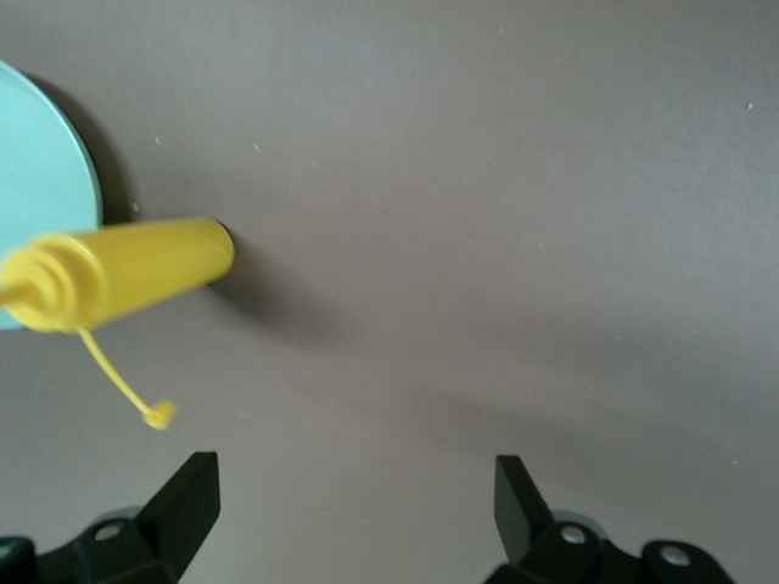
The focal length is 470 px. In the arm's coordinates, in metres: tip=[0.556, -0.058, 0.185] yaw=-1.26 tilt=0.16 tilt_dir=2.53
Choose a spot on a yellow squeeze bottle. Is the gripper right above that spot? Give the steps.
Yellow squeeze bottle: pixel (68, 282)
Where the gripper would land: (407, 322)
Offset right in the picture: about -0.136 m
Offset up in the picture: about 0.056 m
Picture right, in the arm's axes = (cos(yaw), sin(yaw)) = (cos(-1.26), sin(-1.26)) = (0.306, -0.952)
Picture up, in the arm's axes = (-sin(yaw), cos(yaw)) = (0.952, 0.306)
Move = offset right * picture right + offset up * picture up = -0.136 * (0.306, -0.952) + 0.056 * (0.952, 0.306) = (0.012, 0.147) m
New position = tip + move = (0.556, -0.058) + (0.012, 0.147) = (0.568, 0.089) m
Length of the move = sqrt(0.012^2 + 0.147^2) = 0.147 m
Lined up (within 0.02 m)? 0.147 >= 0.02, so no
